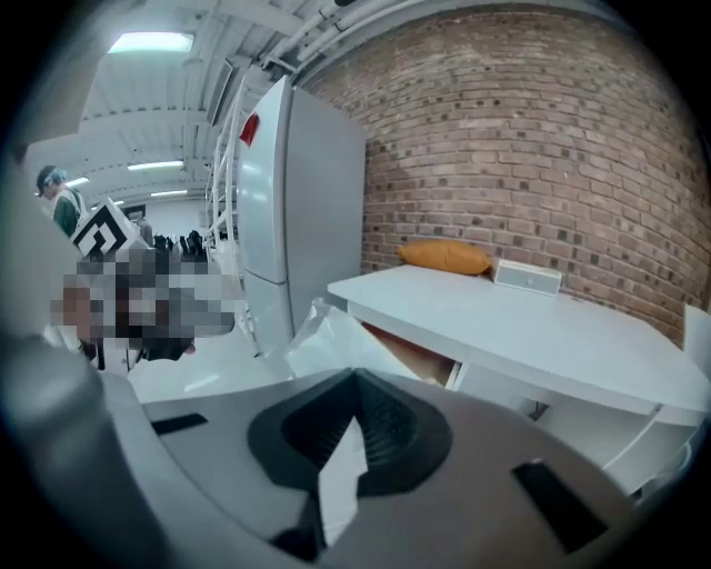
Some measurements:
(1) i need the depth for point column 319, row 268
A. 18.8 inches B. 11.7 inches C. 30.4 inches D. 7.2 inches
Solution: C
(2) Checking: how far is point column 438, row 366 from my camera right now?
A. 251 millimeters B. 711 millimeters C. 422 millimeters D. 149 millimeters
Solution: C
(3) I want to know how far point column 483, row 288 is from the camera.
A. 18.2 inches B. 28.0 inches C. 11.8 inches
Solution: A
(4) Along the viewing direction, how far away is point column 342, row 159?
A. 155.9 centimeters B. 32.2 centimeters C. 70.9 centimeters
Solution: C
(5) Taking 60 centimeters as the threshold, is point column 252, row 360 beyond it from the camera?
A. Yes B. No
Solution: A
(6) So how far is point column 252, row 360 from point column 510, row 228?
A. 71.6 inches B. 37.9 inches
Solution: A
